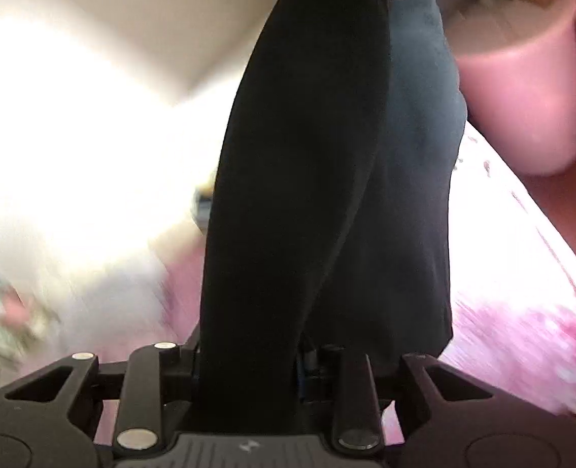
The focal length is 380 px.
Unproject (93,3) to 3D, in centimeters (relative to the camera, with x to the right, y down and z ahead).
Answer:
(-51.5, -64.1, 78.8)

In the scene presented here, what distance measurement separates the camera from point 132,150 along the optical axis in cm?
109.6

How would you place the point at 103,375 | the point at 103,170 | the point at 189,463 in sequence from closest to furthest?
1. the point at 189,463
2. the point at 103,375
3. the point at 103,170

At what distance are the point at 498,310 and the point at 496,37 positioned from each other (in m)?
0.539

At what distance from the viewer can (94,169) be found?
1.097 meters

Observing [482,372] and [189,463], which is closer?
[189,463]

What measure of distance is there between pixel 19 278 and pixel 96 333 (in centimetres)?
70.8

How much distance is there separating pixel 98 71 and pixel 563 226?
4.635 ft

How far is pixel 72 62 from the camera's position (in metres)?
0.873

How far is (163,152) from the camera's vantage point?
3.147ft

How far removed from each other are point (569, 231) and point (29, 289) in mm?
1996

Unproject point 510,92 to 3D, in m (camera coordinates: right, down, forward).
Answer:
(0.499, -0.313, 0.685)

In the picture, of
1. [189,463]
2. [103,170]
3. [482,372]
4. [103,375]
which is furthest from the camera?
[103,170]

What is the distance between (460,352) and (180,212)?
808 mm

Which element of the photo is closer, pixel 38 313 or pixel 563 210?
pixel 563 210

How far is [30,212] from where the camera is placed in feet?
3.673

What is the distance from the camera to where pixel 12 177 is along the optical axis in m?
1.019

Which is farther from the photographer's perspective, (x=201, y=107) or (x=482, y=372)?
(x=201, y=107)

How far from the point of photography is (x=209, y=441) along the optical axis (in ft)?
0.191

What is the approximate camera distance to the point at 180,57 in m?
0.964

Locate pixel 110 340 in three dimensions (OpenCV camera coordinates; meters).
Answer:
(-0.452, 0.274, 0.861)

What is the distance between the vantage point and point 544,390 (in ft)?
1.213

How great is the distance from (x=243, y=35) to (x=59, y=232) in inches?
37.14
